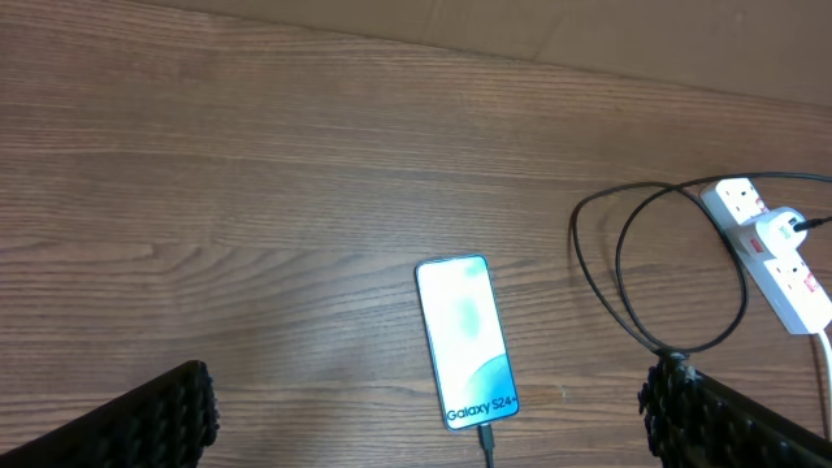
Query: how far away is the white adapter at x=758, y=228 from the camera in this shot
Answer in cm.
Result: From where the picture was taken, the white adapter at x=758, y=228 is about 47.7cm away.
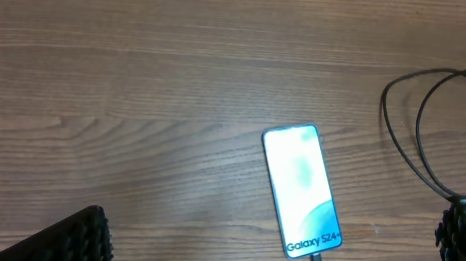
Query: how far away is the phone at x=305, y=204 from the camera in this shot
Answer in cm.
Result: From where the picture was taken, the phone at x=305, y=204 is about 40.2cm away.
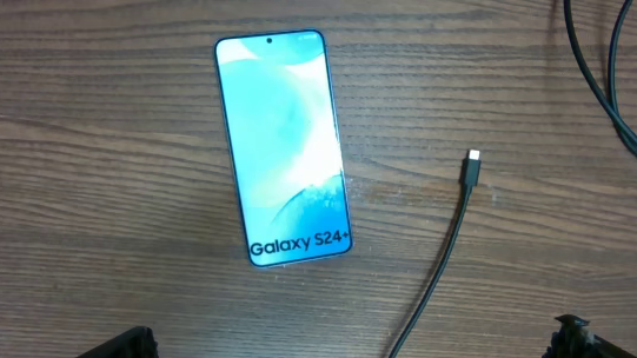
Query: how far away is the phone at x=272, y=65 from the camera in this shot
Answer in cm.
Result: From where the picture was taken, the phone at x=272, y=65 is about 25.6cm away.
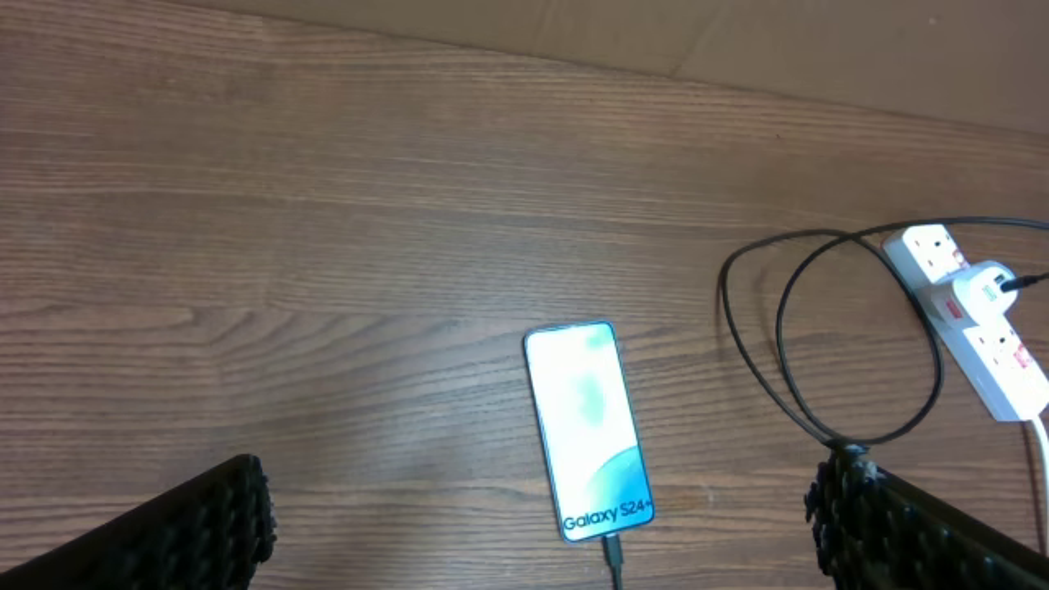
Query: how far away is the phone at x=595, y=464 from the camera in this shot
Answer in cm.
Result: From where the picture was taken, the phone at x=595, y=464 is about 40.0cm away.
